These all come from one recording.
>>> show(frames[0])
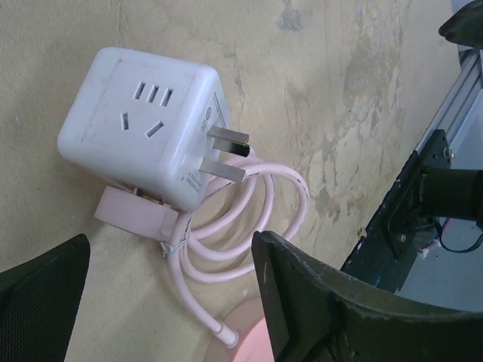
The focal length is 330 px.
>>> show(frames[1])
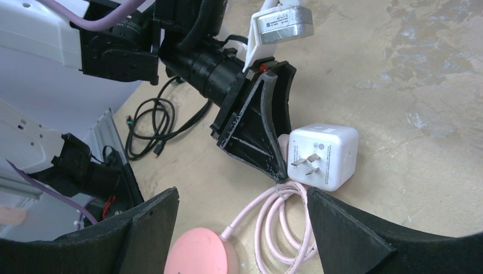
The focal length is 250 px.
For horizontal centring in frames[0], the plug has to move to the right.
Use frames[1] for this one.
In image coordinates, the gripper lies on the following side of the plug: left.
